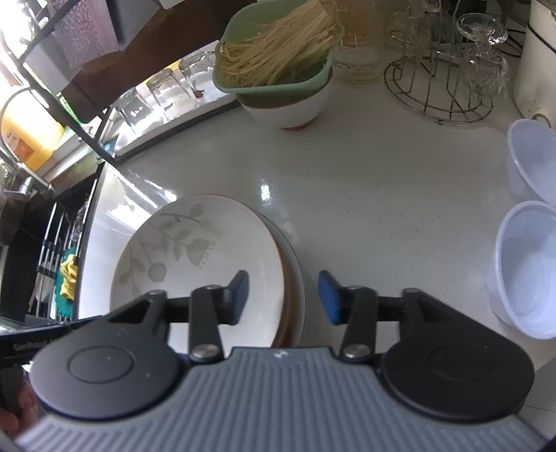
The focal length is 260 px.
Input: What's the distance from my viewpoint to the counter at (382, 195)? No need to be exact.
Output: ~10 inches
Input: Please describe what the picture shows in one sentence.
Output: A dark gripper is positioned above a pale kitchen counter holding a stack of plates with a leaf pattern on top, white cups, glassware, a wire rack and a green container of thin wooden sticks, with a sink area at the left.
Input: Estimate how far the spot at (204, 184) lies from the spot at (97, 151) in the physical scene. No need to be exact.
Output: ~10 inches
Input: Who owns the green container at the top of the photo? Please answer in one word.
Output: Unknown
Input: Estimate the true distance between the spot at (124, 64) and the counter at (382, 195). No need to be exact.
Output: ~17 inches
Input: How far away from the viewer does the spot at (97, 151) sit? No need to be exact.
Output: ~14 inches
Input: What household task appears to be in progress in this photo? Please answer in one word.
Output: Dishwashing
